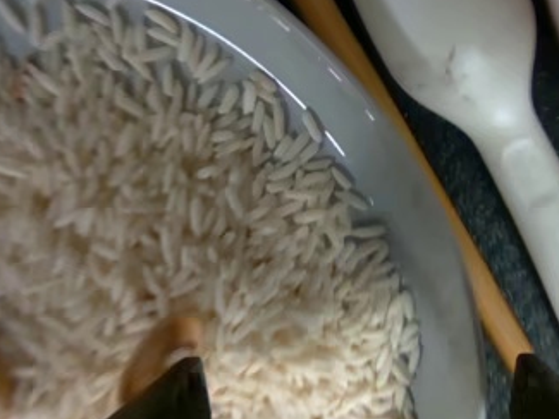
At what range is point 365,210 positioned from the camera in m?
0.110

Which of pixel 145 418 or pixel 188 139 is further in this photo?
pixel 188 139

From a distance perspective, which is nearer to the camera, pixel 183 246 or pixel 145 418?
pixel 145 418

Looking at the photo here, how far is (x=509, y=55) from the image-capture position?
0.095 m

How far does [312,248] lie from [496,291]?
39mm

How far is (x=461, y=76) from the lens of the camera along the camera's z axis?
0.097m

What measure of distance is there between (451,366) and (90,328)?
0.071 meters

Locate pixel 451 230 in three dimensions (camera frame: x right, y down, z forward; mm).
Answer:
(33, 4, 104)

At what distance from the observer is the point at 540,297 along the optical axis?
112 mm

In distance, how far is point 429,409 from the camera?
0.117 metres

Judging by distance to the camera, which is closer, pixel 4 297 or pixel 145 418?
pixel 145 418

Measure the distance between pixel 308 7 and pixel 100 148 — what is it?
0.157 ft

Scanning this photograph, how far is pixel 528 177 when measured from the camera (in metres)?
0.103

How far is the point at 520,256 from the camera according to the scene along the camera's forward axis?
111mm

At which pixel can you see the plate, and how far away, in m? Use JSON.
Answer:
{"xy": [380, 172], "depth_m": 0.106}

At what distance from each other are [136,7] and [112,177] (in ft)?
0.106

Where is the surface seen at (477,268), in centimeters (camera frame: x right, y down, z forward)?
(3.9, 1.2, 10.7)

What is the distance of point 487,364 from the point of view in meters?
0.113
